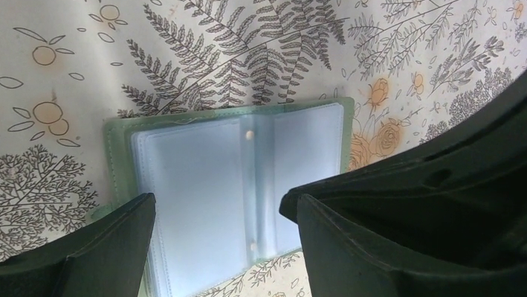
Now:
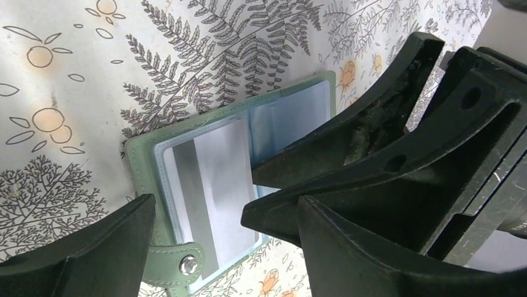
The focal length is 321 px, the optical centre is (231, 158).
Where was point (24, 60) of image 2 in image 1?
[30, 58]
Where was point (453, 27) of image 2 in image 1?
[526, 47]
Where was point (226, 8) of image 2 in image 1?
[234, 18]
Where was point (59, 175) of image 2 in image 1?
[54, 164]
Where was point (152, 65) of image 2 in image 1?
[151, 69]
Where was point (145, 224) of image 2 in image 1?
on the gripper
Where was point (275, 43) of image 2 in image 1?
[289, 55]
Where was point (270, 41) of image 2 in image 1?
[284, 52]
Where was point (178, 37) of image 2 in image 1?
[181, 44]
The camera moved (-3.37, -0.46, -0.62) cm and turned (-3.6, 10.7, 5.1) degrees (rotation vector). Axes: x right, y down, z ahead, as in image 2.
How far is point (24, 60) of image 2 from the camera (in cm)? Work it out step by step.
Same point in image 1: (30, 58)
Lens distortion: small
With the camera's turn undone = (30, 58) rotated by (3.6, -10.7, -5.1) degrees = (-83, 42)
Shift in x = -83 - 24 = -107 px
Pixels from centre = -83 - 231 = -314 px
Depth = (focal length * move right - pixels from centre * move ahead) / shift = (321 * (-3.37) - (-314) * (-0.62)) / (-107) = (-1081.77 - 194.68) / (-107) = -1276.45 / (-107) = 11.9 cm
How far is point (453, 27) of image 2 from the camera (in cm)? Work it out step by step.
Same point in image 1: (526, 47)
Lens distortion: small
With the camera's turn undone = (526, 47) rotated by (3.6, -10.7, -5.1) degrees = (426, 20)
Shift in x = 426 - 453 = -27 px
Pixels from centre = 426 - 231 = 195 px
Depth = (focal length * move right - pixels from centre * move ahead) / shift = (321 * (-3.37) - 195 * (-0.62)) / (-27) = (-1081.77 - (-120.9)) / (-27) = -960.87 / (-27) = 35.6 cm
